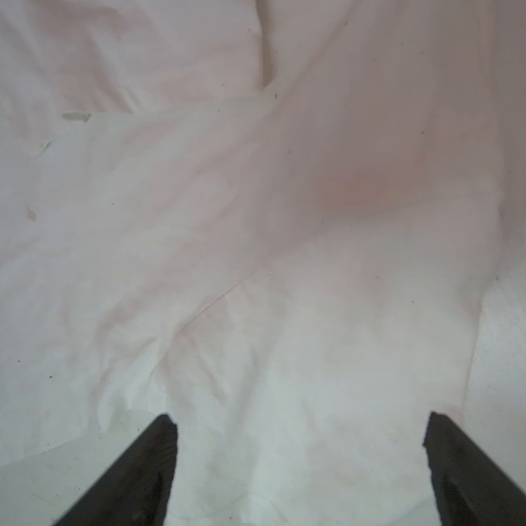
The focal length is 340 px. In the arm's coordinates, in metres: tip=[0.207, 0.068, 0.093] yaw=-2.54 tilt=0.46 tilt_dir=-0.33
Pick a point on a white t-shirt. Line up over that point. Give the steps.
White t-shirt: at (45, 253)
Spot straight below the gripper: (342, 327)
Error right in the picture ~ -0.193 m
Error up in the picture ~ 0.030 m
Picture right, in the arm's axes = (cos(yaw), sin(yaw)) = (cos(-2.54), sin(-2.54)) = (-0.824, -0.566)
Picture up, in the arm's axes = (-sin(yaw), cos(yaw)) = (0.566, -0.824)
Move = error right * picture right + error up * picture up = -0.193 * (-0.824, -0.566) + 0.030 * (0.566, -0.824) = (0.176, 0.085) m
Target = tip + move = (0.207, 0.068) + (0.176, 0.085) = (0.383, 0.153) m
Length of the move = sqrt(0.176**2 + 0.085**2) = 0.195 m
Lined up already (within 0.02 m)? 0.195 >= 0.02, so no
